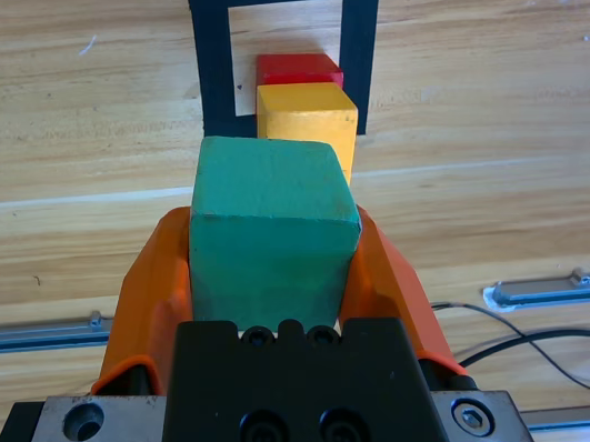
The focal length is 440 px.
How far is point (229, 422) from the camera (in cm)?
6.1
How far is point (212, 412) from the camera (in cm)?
6.2
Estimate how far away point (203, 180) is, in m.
0.11
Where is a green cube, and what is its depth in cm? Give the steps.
Position in the image: (270, 231)
Opposite edges: (189, 231), (359, 239)
Span in the image = √((359 - 189)² + (239 - 231)²) = 170 px
Physical span ≈ 4.1 cm
Distance from the camera = focal length · physical span / span in the image = 440 · 4.1 / 170 = 10.6 cm
